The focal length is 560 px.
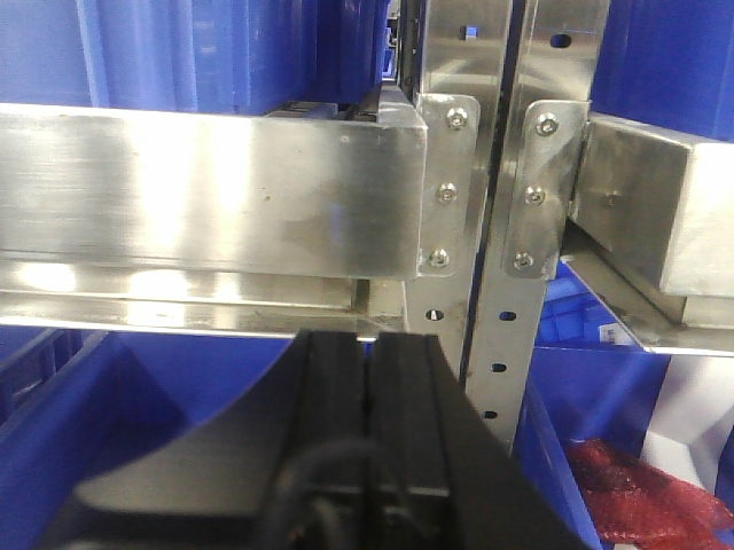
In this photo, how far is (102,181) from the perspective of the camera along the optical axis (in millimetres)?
243

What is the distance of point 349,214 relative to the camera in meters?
0.248

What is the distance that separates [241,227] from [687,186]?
7.55 inches

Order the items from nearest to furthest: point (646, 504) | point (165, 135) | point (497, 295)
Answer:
1. point (165, 135)
2. point (497, 295)
3. point (646, 504)

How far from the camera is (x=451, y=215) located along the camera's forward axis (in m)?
0.364

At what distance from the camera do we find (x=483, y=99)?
35.7cm

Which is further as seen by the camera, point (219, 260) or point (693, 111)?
point (693, 111)

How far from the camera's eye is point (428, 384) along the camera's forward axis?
0.093 meters

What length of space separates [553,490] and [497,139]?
44.8 cm

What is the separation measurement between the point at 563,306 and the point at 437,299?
558 mm

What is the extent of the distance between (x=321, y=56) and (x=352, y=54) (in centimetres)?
4.5

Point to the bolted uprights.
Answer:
[500, 228]

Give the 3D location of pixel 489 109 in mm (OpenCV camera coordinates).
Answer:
(86, -89, 361)

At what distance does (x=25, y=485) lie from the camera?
2.105 feet

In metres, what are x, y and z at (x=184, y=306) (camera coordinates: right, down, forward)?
(-0.087, 0.029, 0.292)

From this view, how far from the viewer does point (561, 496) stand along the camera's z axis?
0.619 m

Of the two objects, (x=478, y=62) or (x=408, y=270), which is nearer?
(x=408, y=270)

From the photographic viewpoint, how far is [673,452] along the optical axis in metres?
0.886
